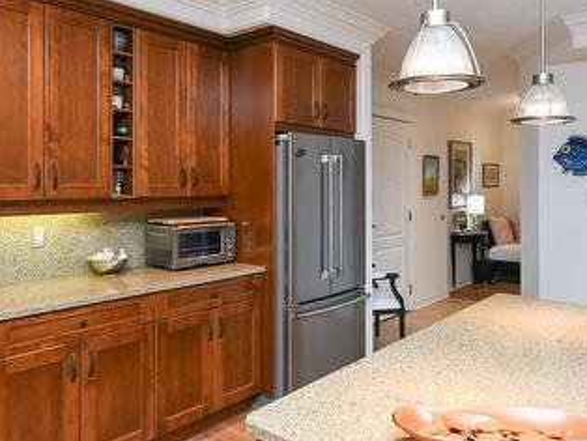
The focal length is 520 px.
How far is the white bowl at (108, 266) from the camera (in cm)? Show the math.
Edge pixels: (87, 264), (128, 263)
Physical size ≈ 22.7 cm
Apparent size = √((128 - 87)² + (264 - 263)²) = 41 px
Depth = focal length × physical size / apparent size = 520 × 22.7 / 41 = 287.9 cm
